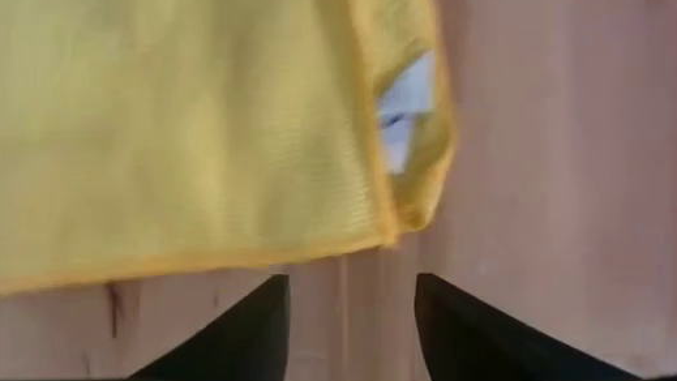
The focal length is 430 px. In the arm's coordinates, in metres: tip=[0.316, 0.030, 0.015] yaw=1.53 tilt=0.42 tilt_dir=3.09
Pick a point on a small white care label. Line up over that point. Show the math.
Small white care label: pixel (405, 102)
Going straight down, the gripper lands at: (347, 282)
Gap right in the image ≈ 0.020 m
Gap up in the image ≈ 0.058 m
Image right, in the arm's axes = (cos(yaw), sin(yaw)) = (cos(1.53), sin(1.53)) = (0.041, 0.999)
Image up, in the arm's axes = (-sin(yaw), cos(yaw)) = (-0.999, 0.041)
Move = gap right × image right + gap up × image up = 0.020 × (0.041, 0.999) + 0.058 × (-0.999, 0.041) = (-0.057, 0.022) m
Target = tip + move = (0.316, 0.030) + (-0.057, 0.022) = (0.259, 0.052) m
Length of the move = √((-0.057)² + 0.022²) = 0.061 m
Lined up to begin with (within 0.02 m)? 0.061 ≥ 0.02, so no
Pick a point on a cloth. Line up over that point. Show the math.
Cloth: pixel (167, 150)
Going straight down, the gripper lands at: (347, 282)
Gap right in the image ≈ -0.058 m
Gap up in the image ≈ 0.042 m
Image right, in the arm's axes = (cos(yaw), sin(yaw)) = (cos(1.53), sin(1.53)) = (0.041, 0.999)
Image up, in the arm's axes = (-sin(yaw), cos(yaw)) = (-0.999, 0.041)
Move = gap right × image right + gap up × image up = -0.058 × (0.041, 0.999) + 0.042 × (-0.999, 0.041) = (-0.044, -0.056) m
Target = tip + move = (0.316, 0.030) + (-0.044, -0.056) = (0.272, -0.026) m
Length of the move = √((-0.044)² + (-0.056)²) = 0.071 m
Lined up to begin with (within 0.02 m)? 0.071 ≥ 0.02, so no
